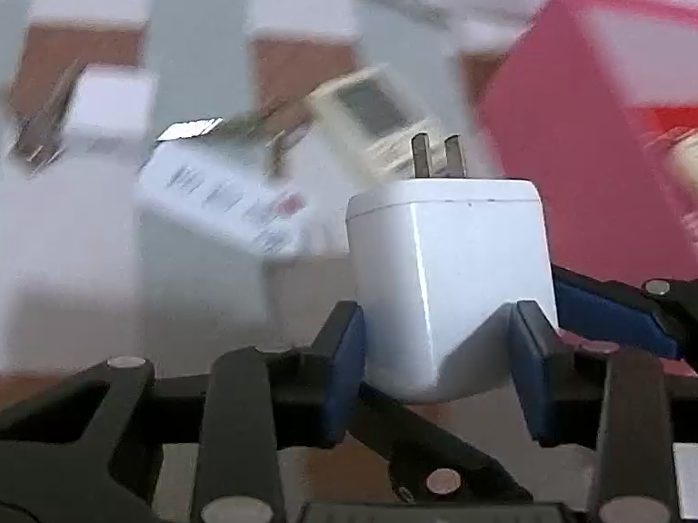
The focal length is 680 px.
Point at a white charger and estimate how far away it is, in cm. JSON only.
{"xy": [445, 252], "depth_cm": 15.7}
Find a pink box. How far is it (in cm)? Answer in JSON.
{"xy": [612, 208], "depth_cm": 30.8}
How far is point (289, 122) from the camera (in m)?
0.37
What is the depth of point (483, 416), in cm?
30.2
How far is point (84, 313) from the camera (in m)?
0.26
